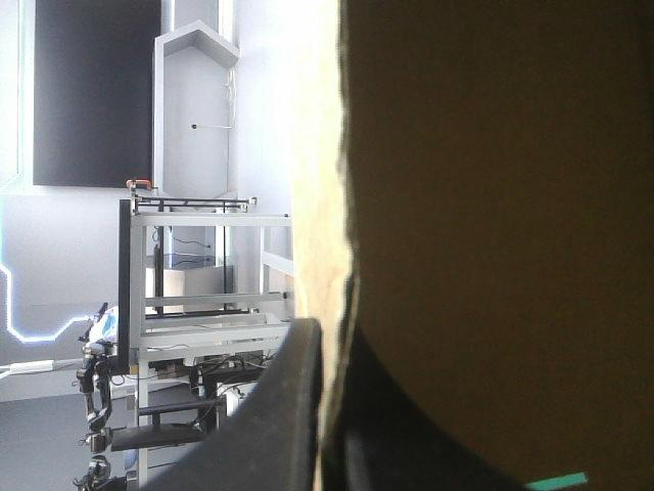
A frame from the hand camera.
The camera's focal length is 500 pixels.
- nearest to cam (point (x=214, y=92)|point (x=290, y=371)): point (x=290, y=371)
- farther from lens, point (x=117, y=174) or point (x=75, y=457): point (x=117, y=174)
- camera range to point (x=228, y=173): 4.40 metres
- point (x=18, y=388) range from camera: 3.77 metres
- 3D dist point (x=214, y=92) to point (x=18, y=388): 2.74 metres
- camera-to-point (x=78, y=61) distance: 3.93 metres
